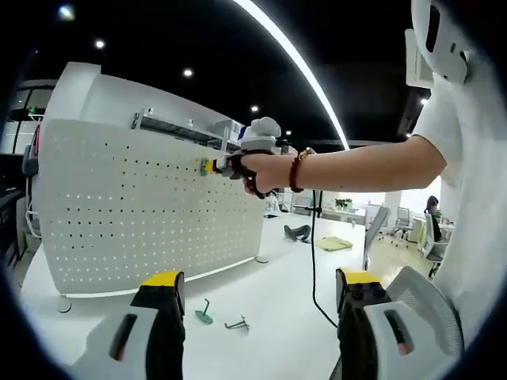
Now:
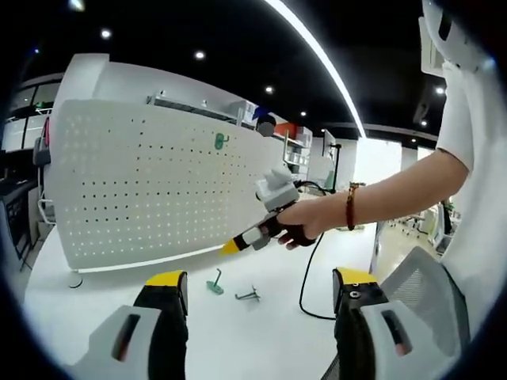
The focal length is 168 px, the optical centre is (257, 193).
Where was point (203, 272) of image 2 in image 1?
[191, 302]
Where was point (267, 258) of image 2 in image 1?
[255, 285]
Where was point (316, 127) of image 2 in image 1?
[301, 145]
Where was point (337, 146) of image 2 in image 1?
hidden
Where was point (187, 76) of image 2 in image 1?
[175, 94]
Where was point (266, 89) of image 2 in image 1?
[252, 109]
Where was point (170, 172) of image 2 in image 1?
[155, 200]
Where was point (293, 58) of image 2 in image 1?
[279, 77]
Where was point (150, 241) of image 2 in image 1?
[137, 269]
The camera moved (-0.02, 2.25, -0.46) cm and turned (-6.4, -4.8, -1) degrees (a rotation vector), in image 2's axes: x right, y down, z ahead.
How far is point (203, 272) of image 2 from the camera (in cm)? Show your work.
Same point in image 1: (191, 302)
Lens distortion: too large to triangulate
Depth ≈ 35.7 cm
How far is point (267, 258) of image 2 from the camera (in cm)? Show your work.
Same point in image 1: (255, 285)
Lens distortion: too large to triangulate
Depth ≈ 47.1 cm
